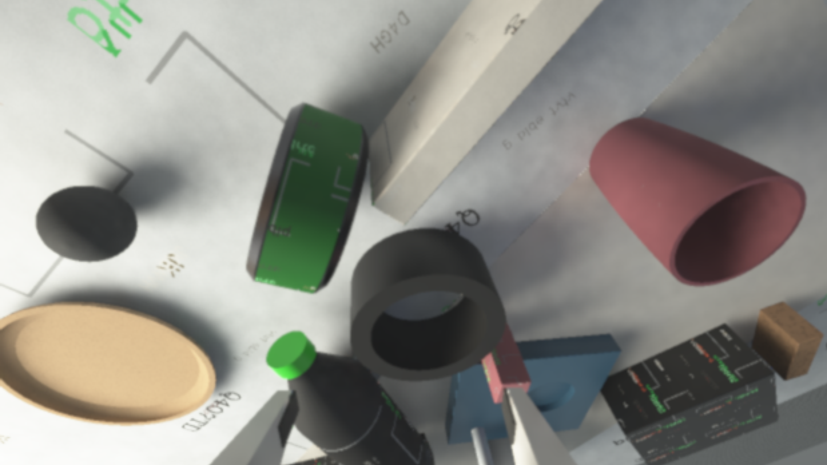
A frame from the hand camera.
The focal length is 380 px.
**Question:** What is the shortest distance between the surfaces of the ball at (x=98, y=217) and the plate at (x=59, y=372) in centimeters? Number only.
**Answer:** 5.3

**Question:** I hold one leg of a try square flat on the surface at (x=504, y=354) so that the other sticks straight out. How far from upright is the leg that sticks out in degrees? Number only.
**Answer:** 90

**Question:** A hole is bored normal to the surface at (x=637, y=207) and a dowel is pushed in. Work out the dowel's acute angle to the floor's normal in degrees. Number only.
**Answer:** 87

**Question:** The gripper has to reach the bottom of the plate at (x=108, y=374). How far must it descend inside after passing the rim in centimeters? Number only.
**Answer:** 0.9

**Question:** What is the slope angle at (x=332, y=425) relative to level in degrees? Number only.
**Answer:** 28

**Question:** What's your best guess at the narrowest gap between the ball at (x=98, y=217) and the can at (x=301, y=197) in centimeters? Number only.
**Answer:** 6.6

